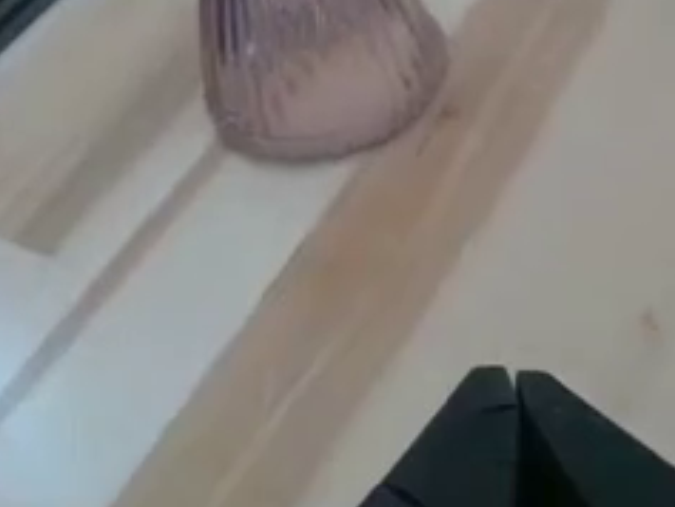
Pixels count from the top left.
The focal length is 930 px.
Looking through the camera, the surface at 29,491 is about 20.3 cm away.
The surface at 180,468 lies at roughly 19.7 cm from the camera.
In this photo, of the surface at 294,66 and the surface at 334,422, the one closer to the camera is the surface at 334,422.
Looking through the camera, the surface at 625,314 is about 19.1 cm away.
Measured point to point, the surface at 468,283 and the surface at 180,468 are 7.3 cm apart.
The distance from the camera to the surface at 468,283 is 20.6 cm.
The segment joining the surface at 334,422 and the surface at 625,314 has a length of 6.5 cm.
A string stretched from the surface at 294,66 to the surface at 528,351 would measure 9.6 cm.
